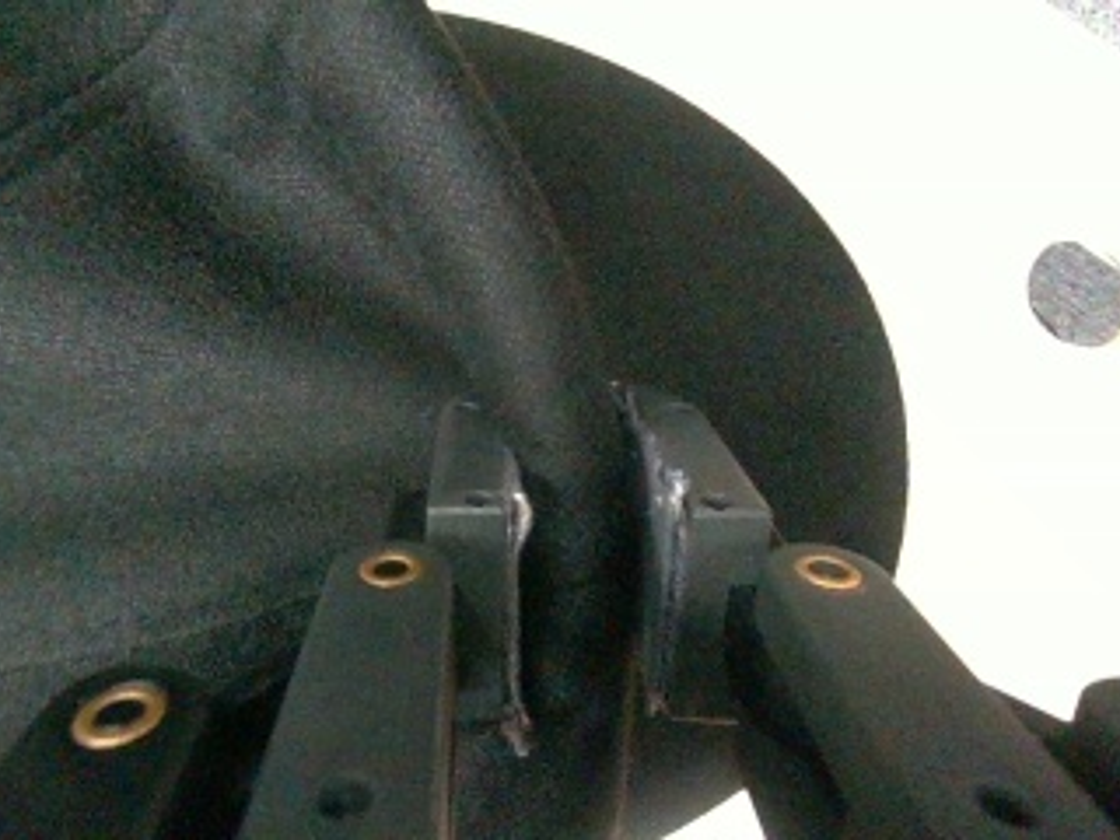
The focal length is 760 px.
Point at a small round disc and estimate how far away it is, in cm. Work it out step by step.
Location: (1079, 295)
Edges: (1050, 328), (1114, 264)
Span in the image = √((1114 - 1050)² + (328 - 264)²) = 91 px
Actual span ≈ 3.7 cm
Distance = focal length · actual span / span in the image = 760 · 3.7 / 91 = 30.9 cm
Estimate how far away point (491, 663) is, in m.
0.080
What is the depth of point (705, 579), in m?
0.078
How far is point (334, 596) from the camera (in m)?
0.070
